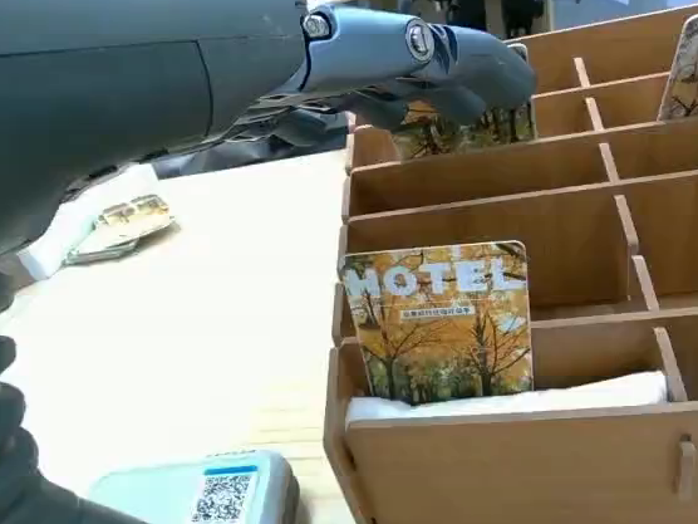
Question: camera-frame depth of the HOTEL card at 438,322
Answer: 16.4 centimetres

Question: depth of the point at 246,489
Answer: 20.4 centimetres

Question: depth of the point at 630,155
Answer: 19.4 centimetres

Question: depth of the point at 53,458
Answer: 27.9 centimetres

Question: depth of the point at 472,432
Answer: 15.1 centimetres

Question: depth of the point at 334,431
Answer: 16.1 centimetres

